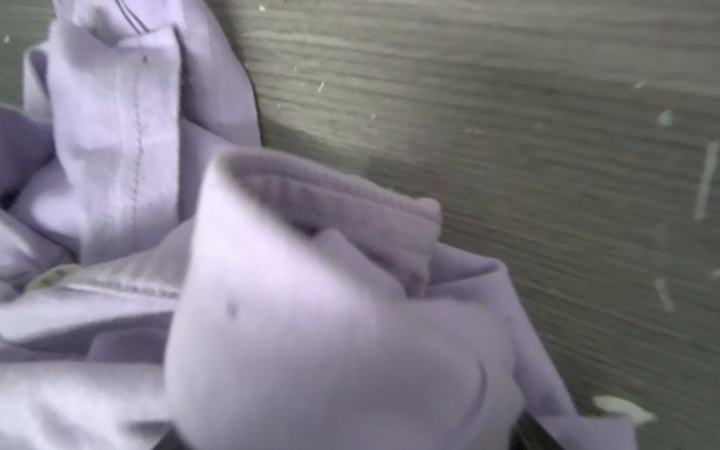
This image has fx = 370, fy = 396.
- Depth of the spot at pixel (47,181) from the viewer?
A. 11 cm
B. 5 cm
C. 8 cm
D. 17 cm
- A
- please estimate depth for the spot at pixel (689,119)
A. 14 cm
B. 8 cm
- B
- Is the spot at pixel (358,130) less than 6.6 cm from the camera?
A. Yes
B. No
- B
- What's the z-distance of the spot at pixel (708,255) from the camera?
A. 9 cm
B. 13 cm
C. 19 cm
- A
